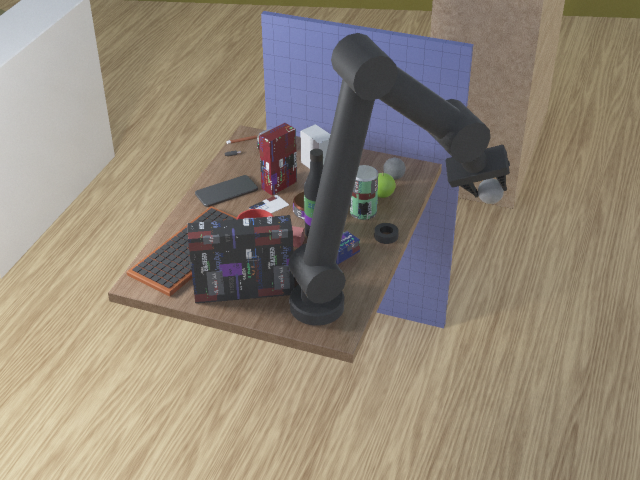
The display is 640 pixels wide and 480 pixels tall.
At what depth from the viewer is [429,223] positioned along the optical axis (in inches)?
118.75

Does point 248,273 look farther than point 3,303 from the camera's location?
No

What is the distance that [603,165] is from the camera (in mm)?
3980

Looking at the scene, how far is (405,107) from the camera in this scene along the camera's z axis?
189.1 centimetres

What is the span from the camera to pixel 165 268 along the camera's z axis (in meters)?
2.27

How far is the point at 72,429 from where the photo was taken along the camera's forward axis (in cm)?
293.3

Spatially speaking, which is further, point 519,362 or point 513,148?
point 513,148

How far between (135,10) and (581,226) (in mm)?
2626

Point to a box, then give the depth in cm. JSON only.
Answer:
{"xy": [241, 258], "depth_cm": 213.3}

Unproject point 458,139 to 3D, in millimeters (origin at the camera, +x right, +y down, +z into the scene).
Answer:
(269, -195, 1934)

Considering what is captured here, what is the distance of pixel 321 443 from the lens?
288.7cm

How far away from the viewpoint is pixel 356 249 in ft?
7.61

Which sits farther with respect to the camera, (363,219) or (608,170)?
(608,170)

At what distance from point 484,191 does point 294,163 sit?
549mm

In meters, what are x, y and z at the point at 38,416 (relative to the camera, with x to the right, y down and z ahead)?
(-0.840, 0.527, 2.973)

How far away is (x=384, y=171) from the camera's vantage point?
254.1cm

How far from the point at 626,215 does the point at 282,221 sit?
2012 mm

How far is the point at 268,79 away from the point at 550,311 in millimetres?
1230

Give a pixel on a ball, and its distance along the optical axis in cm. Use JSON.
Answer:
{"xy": [394, 168], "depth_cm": 252.1}
